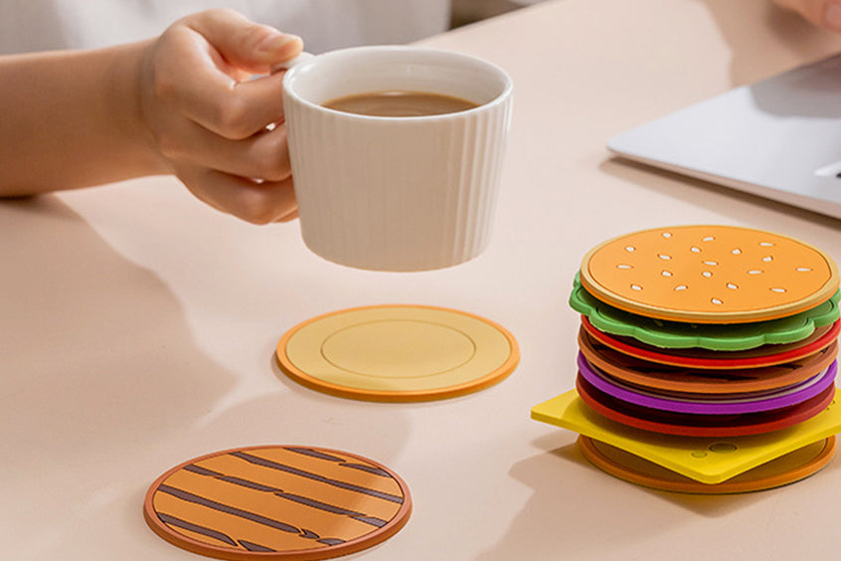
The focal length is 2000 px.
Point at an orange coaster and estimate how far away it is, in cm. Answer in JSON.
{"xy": [277, 504], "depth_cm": 74.3}
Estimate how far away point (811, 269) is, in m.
0.785
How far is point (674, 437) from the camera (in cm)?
77.2
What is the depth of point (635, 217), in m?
1.021
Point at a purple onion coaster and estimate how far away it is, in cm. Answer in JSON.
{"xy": [712, 403], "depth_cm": 75.3}
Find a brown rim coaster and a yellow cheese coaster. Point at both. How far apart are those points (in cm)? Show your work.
Brown rim coaster: at (398, 352), depth ~ 86.3 cm
Yellow cheese coaster: at (708, 449), depth ~ 76.3 cm
Difference in the image plane ~ 12.6 cm
Depth difference = 86.3 - 76.3 = 10.0 cm
Straight-line distance = sqrt(difference in the image plane**2 + depth difference**2) = sqrt(12.6**2 + 10.0**2) = 16.1 cm
